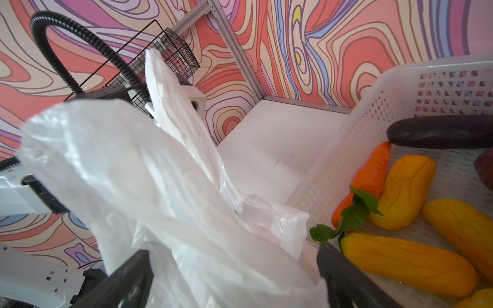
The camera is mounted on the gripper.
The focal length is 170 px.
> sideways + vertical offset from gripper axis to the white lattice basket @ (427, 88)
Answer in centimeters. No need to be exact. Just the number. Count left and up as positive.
[-33, 5]
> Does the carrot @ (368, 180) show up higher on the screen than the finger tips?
yes
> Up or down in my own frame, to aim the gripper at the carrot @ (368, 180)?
down
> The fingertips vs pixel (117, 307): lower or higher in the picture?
higher
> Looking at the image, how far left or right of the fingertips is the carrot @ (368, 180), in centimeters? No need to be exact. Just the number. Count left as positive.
-20
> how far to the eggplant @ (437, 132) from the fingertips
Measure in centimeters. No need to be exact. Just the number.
36
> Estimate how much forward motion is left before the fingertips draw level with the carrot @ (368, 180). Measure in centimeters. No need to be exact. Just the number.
15
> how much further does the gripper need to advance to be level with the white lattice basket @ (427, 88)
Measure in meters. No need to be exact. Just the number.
0.24
